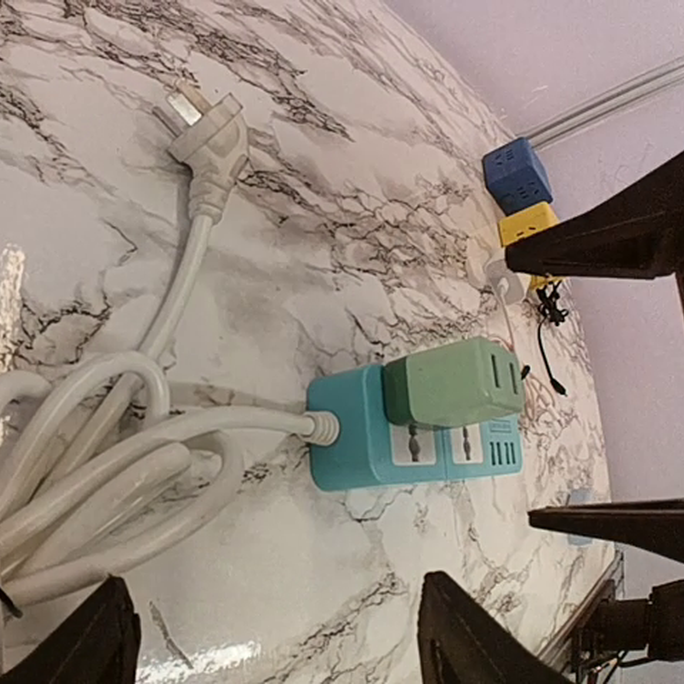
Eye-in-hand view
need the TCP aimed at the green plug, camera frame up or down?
up
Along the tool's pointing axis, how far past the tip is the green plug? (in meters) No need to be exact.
approximately 0.08 m
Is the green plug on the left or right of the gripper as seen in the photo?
right
